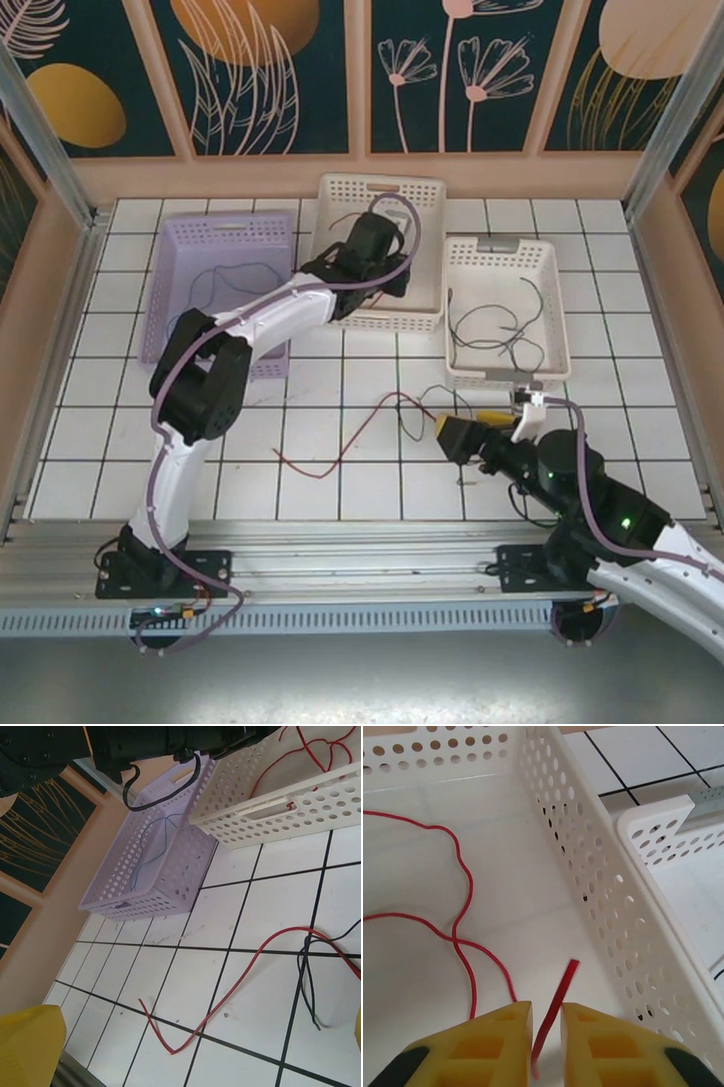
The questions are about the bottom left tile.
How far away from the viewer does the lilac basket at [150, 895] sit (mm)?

424

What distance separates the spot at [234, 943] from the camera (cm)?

35.1

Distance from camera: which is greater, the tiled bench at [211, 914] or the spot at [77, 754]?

tiled bench at [211, 914]

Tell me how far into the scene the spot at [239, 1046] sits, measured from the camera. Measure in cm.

27.6

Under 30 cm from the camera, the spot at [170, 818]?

no

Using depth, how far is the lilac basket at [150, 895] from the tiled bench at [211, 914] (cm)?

8.9

